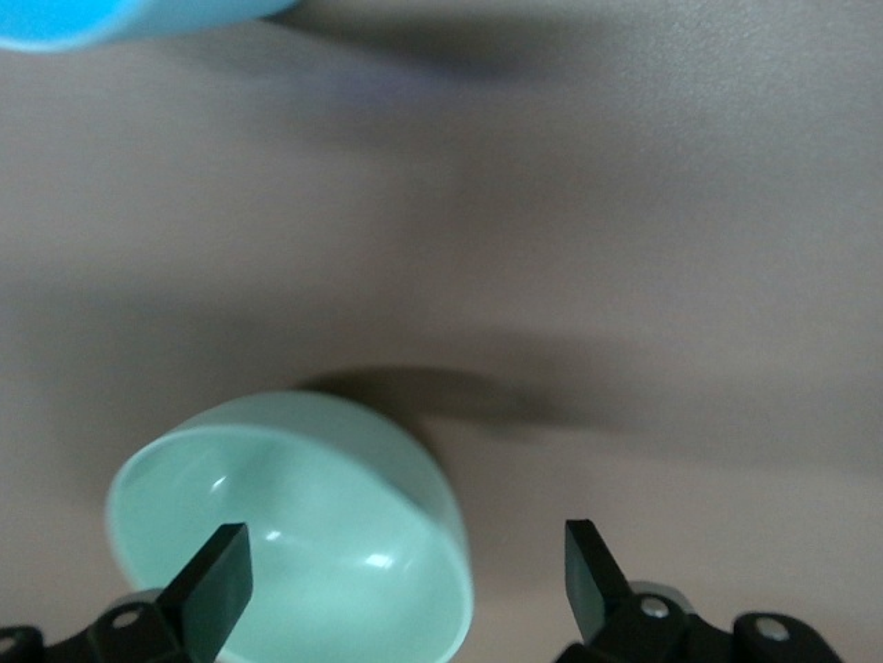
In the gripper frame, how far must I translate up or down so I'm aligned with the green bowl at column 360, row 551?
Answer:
4.4 centimeters down
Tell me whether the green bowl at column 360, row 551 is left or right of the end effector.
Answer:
Left
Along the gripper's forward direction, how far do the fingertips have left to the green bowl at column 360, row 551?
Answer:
About 6.6 centimeters
